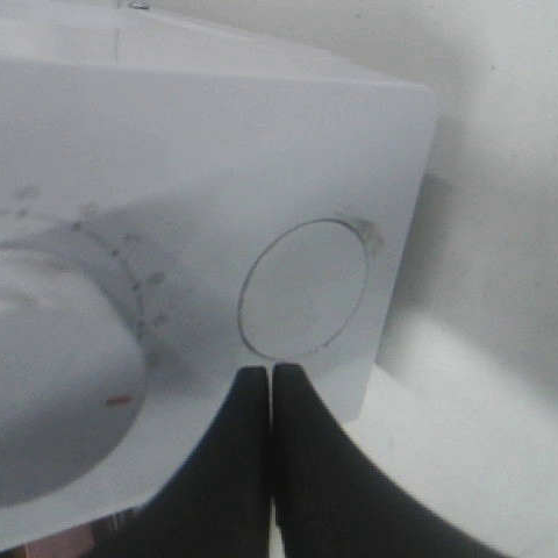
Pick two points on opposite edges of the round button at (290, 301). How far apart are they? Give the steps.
Actual span: about 3.4 cm
Endpoints: (246, 344), (361, 236)
Apparent span = sqrt((361 - 246)^2 + (344 - 236)^2) = 158 px
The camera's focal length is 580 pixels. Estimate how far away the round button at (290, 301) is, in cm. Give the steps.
Depth = focal length * actual span / apparent span = 580 * 3.4 / 158 = 12.5 cm
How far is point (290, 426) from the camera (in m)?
0.092
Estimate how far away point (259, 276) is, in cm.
11.6
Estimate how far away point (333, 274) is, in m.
0.127
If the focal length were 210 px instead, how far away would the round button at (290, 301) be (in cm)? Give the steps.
Depth = focal length * actual span / apparent span = 210 * 3.4 / 158 = 4.5 cm
